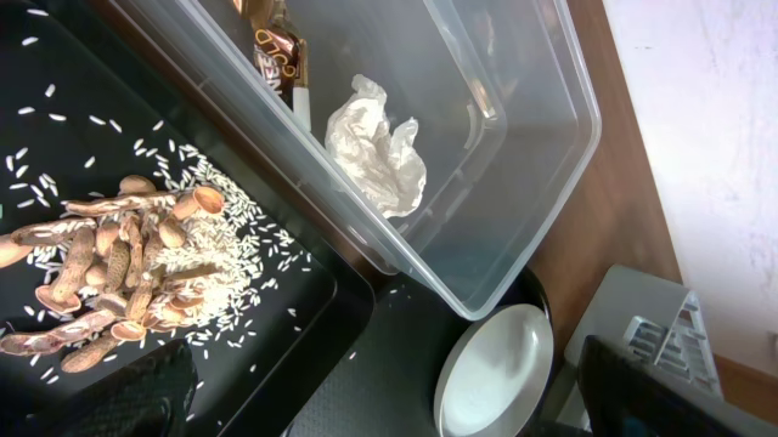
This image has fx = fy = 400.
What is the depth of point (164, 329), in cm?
23.6
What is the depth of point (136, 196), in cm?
21.5
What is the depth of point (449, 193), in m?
0.357
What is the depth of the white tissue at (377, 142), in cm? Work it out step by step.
Actual span ≈ 7.3 cm
Edge pixels: (344, 105), (422, 193)
Span in the image = √((422 − 344)² + (193 − 105)²) = 118 px
Distance = focal length × actual span ÷ span in the image = 400 × 7.3 ÷ 118 = 24.7 cm
